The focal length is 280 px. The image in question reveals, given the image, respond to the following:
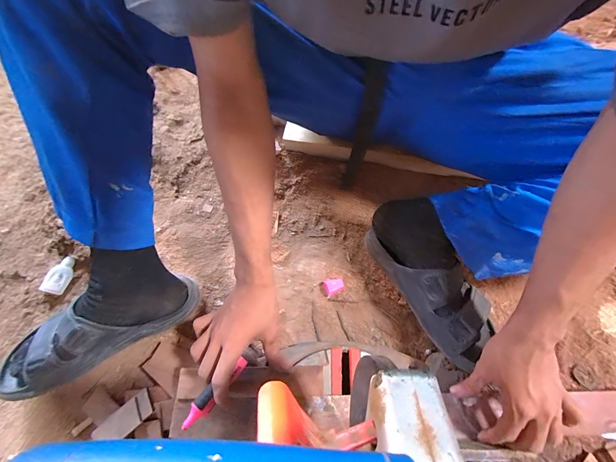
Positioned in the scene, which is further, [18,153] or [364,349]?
[18,153]

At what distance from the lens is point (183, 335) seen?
18.14 inches

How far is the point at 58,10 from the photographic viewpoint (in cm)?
28.2

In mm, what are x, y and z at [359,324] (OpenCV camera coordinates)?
(88, 161, 488)

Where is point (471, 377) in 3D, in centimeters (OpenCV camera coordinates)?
(22.2, 19.9, 38.5)

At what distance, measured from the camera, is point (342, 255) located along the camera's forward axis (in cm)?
53.9

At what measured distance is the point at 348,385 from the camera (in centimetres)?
40.7

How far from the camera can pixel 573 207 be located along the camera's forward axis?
288mm

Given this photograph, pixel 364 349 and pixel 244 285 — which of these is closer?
pixel 244 285

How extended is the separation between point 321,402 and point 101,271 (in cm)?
34.6

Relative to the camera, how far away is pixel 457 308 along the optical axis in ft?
1.35

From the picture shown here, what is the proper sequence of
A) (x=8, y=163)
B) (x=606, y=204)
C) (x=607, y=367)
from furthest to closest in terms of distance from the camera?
(x=8, y=163), (x=607, y=367), (x=606, y=204)

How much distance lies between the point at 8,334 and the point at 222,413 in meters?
0.41

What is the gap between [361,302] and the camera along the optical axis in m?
0.50

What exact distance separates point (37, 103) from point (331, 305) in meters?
0.48

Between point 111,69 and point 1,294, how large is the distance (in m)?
0.47

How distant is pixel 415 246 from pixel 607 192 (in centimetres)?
22.4

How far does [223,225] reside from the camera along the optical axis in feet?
1.81

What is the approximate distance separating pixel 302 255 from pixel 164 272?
0.768 feet

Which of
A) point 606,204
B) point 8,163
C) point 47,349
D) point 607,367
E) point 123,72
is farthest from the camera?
point 8,163

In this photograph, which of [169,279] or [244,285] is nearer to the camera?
[244,285]

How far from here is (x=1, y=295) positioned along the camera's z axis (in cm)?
49.7

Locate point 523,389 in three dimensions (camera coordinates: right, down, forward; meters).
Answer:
(0.245, 0.181, 0.322)
